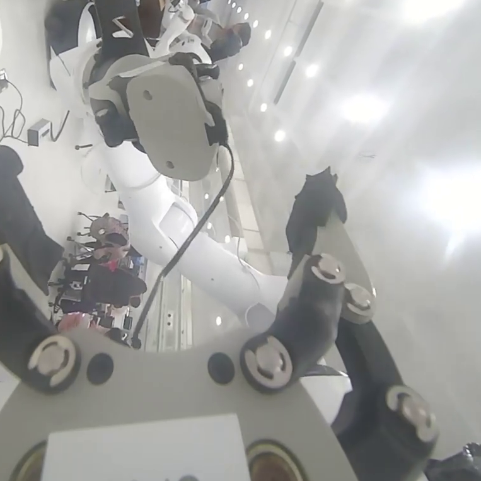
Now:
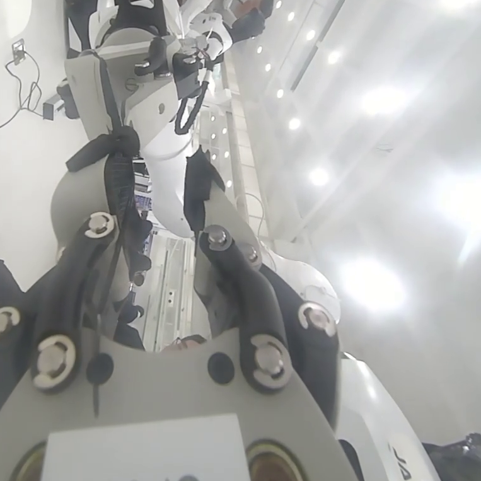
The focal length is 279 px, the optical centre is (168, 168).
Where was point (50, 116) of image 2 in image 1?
[35, 142]
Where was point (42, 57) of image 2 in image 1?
[25, 84]
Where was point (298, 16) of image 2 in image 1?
[274, 33]
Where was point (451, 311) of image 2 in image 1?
[448, 313]
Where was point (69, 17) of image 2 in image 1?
[51, 46]
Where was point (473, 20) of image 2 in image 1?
[436, 31]
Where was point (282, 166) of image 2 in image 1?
[271, 178]
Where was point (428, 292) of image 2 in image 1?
[424, 295]
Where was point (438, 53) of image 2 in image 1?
[408, 63]
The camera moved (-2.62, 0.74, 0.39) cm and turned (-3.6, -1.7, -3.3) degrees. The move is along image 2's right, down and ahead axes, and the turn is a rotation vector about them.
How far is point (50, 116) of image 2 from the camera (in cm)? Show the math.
In image 1: (35, 142)
Lens distortion: small
Without the rotation = (35, 142) rotated by (3.6, 1.7, 3.3) degrees = (46, 117)
Shift in x = 46 − 50 = -4 px, too small to triangulate
Depth by eye ≈ 226.7 cm
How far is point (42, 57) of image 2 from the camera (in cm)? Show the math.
In image 1: (25, 84)
Lens distortion: small
Without the rotation = (25, 84) rotated by (3.6, 1.7, 3.3) degrees = (38, 58)
Shift in x = 38 − 42 = -4 px, too small to triangulate
Depth by eye ≈ 194.1 cm
